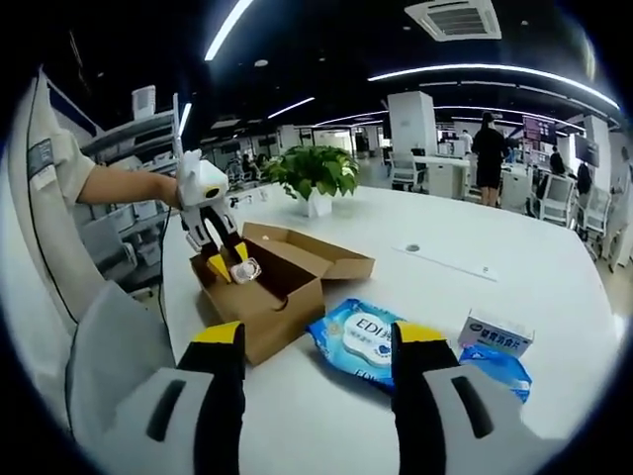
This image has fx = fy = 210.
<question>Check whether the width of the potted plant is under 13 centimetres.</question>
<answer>No.</answer>
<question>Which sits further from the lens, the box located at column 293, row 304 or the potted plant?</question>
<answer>The potted plant lies farther out.</answer>
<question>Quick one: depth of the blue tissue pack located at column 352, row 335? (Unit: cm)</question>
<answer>25.2 centimetres, roughly.</answer>
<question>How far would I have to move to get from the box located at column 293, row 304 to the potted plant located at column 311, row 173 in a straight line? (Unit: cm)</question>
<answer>Approximately 56.4 centimetres.</answer>
